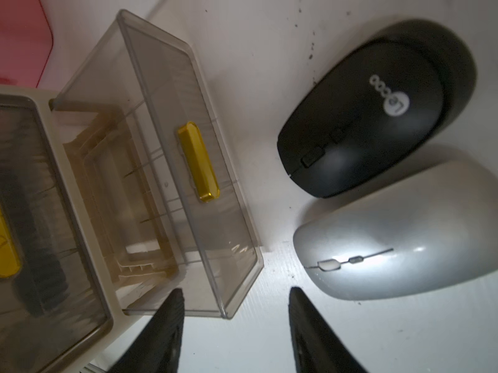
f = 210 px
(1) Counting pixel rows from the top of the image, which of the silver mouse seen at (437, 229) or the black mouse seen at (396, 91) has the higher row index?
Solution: the silver mouse
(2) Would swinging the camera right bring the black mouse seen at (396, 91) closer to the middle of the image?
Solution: yes
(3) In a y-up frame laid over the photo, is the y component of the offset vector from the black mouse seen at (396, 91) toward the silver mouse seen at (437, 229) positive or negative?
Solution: negative
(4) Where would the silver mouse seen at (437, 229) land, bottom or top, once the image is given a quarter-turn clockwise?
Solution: bottom
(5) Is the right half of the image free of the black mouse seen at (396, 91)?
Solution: no
